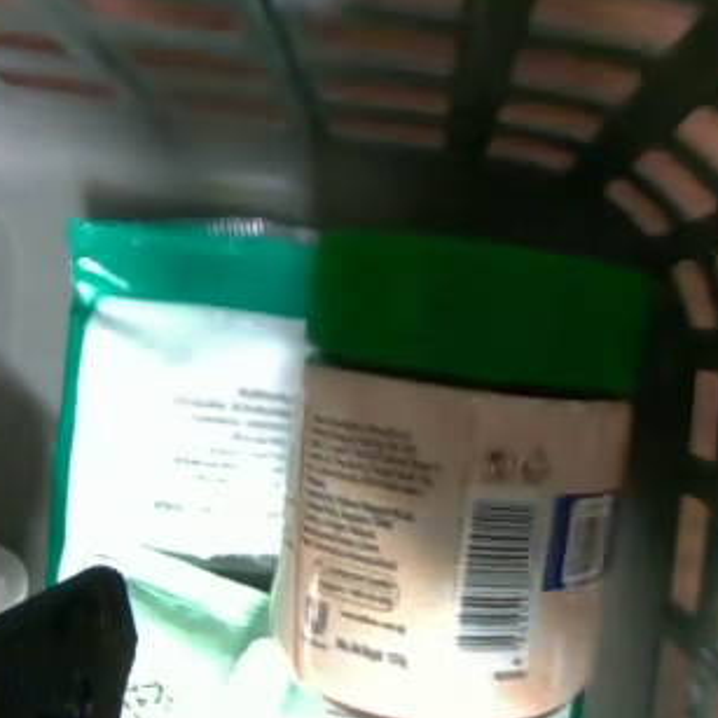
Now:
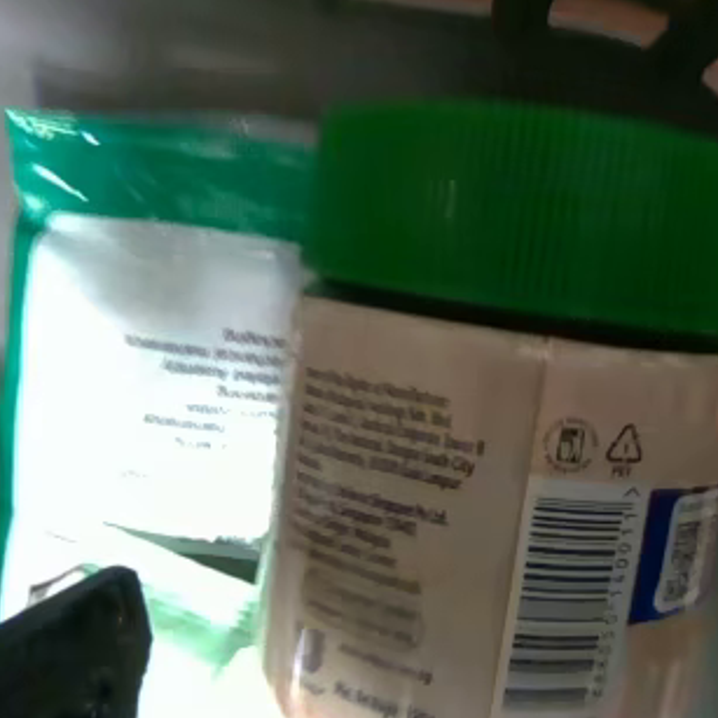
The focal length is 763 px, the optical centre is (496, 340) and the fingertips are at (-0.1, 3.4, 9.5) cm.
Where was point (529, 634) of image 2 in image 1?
[472, 596]
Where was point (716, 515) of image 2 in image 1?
[607, 513]
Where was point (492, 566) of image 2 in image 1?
[445, 548]
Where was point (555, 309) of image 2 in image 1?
[489, 373]
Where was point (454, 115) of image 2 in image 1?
[416, 244]
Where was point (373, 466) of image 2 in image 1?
[362, 482]
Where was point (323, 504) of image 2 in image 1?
[327, 510]
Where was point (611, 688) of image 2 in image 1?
[532, 637]
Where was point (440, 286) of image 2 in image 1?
[408, 358]
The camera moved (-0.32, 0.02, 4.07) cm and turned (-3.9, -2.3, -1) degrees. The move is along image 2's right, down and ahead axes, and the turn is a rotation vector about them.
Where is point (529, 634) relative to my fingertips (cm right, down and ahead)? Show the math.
In image 1: (472, 596)
Lens distortion: small
With the camera's turn undone = (472, 596) rotated by (3.9, 2.3, 1) degrees = (499, 539)
Disparity in y = 539 − 634 = -95 px
Pixels from centre = 539 − 340 = 199 px
Depth = (focal length × move down − pixels from centre × move ahead) / disparity = (763 × 0.02 − 199 × 4.07) / (-95) = (15.26 − 809.93) / (-95) = -794.67 / (-95) = 8.4 cm
Right of the camera = (x − centre x) × depth / focal length = (529 − 496) × 8.4 / 763 = 0.4 cm
Down from the camera = (y − centre y) × depth / focal length = (634 − 340) × 8.4 / 763 = 3.2 cm
Offset = (right, down, depth) − fingertips = (0.4, 3.2, 8.4) − (-0.1, 3.4, 9.5) = (0.5, -0.2, -1.1) cm
Between the fingers? yes
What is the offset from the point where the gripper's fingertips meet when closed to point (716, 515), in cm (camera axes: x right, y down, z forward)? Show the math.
In image 1: (607, 513)
Lens distortion: small
With the camera's turn undone = (607, 513) rotated by (3.9, 2.3, 1) degrees = (634, 462)
Disparity in x = 634 − 716 = -82 px
Pixels from centre = 634 − 496 = 138 px
Depth = (focal length × move right − pixels from centre × move ahead) / disparity = (763 × (-0.32) − 138 × 4.07) / (-82) = (-244.16 − 561.66) / (-82) = -805.82 / (-82) = 9.8 cm
Right of the camera = (x − centre x) × depth / focal length = (716 − 496) × 9.8 / 763 = 2.8 cm
Down from the camera = (y − centre y) × depth / focal length = (515 − 340) × 9.8 / 763 = 2.2 cm
Offset = (right, down, depth) − fingertips = (2.8, 2.2, 9.8) − (-0.1, 3.4, 9.5) = (2.9, -1.2, 0.3) cm
Between the fingers? maybe
